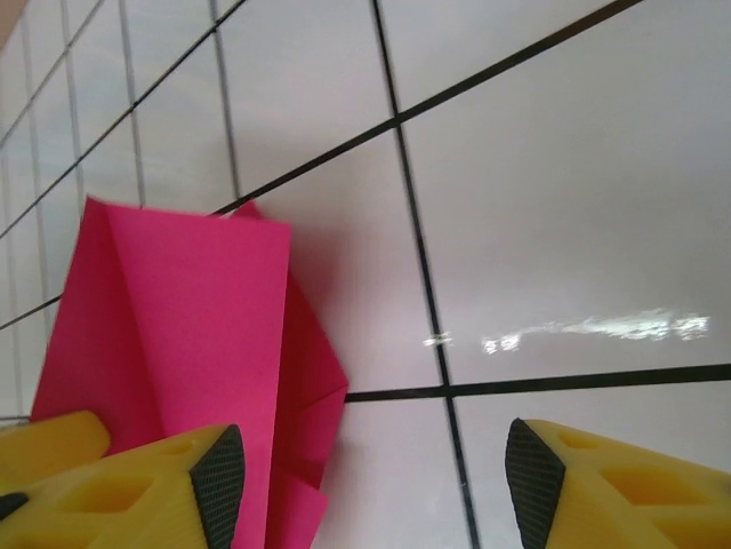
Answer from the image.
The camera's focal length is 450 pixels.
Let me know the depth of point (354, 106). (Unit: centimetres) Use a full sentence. Looking through the camera, point (354, 106) is about 18.1 cm away.
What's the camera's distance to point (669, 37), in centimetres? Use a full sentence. In camera coordinates, point (669, 37) has a depth of 11.6 cm.
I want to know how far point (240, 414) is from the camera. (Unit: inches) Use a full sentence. Point (240, 414) lies at roughly 6.2 in from the camera.
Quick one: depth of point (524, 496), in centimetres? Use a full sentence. Point (524, 496) sits 8.3 cm from the camera.
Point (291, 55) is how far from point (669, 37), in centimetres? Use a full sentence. In the real scene, point (669, 37) and point (291, 55) are separated by 14.8 cm, point to point.
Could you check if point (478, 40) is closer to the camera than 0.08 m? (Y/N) N.
